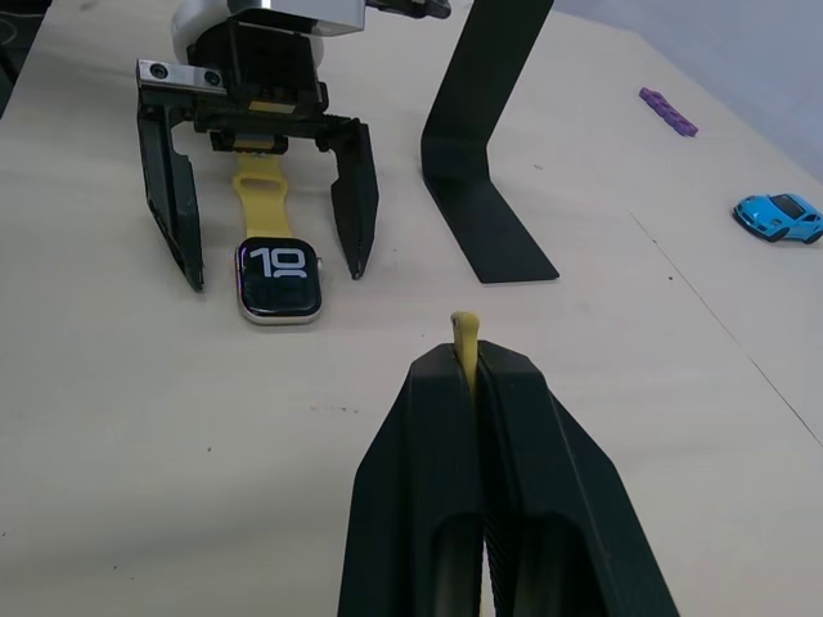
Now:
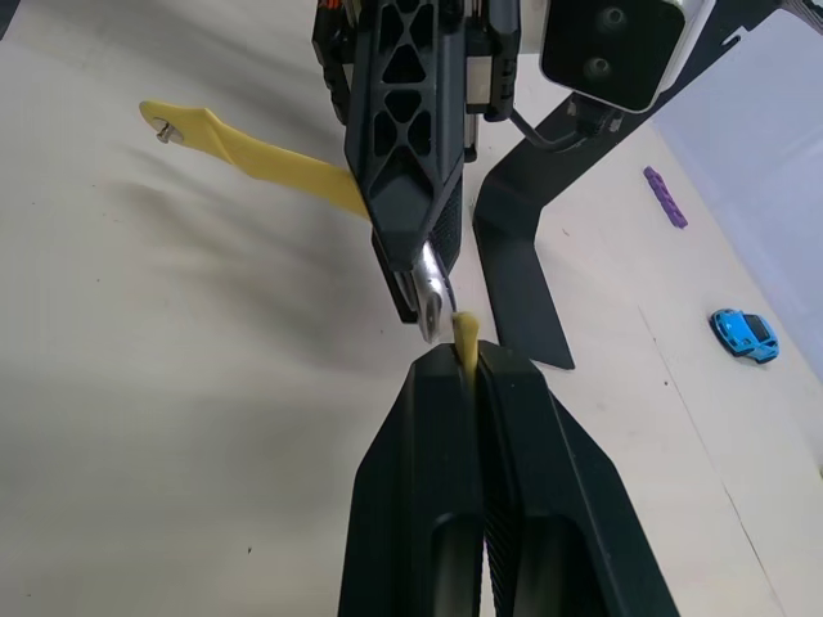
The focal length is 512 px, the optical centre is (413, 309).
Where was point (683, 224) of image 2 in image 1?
[692, 131]
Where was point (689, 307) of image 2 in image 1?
[703, 206]
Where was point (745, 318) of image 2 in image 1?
[772, 200]
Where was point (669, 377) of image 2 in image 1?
[675, 272]
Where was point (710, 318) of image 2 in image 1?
[732, 210]
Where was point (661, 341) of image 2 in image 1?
[665, 241]
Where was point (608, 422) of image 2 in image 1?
[598, 320]
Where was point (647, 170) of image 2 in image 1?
[642, 91]
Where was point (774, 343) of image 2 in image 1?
[815, 217]
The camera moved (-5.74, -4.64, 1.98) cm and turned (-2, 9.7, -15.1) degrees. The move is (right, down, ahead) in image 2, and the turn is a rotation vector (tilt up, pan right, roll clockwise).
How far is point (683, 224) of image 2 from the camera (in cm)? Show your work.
In image 1: (692, 131)
Lens distortion: small
Corrected for the turn = (692, 131) rotated by (2, -9.7, 15.1) degrees = (626, 189)
Disparity in x = 626 - 683 = -57 px
Pixels from centre = 626 - 413 = 213 px
Depth = (focal length * move right - pixels from centre * move ahead) / disparity = (512 * (-5.74) - 213 * 1.98) / (-57) = (-2938.88 - 421.74) / (-57) = -3360.62 / (-57) = 59.0 cm
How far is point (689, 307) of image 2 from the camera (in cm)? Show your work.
In image 1: (703, 206)
Lens distortion: small
Corrected for the turn = (703, 206) rotated by (2, -9.7, 15.1) degrees = (617, 259)
Disparity in x = 617 - 689 = -72 px
Pixels from centre = 617 - 413 = 204 px
Depth = (focal length * move right - pixels from centre * move ahead) / disparity = (512 * (-5.74) - 204 * 1.98) / (-72) = (-2938.88 - 403.92) / (-72) = -3342.8 / (-72) = 46.4 cm
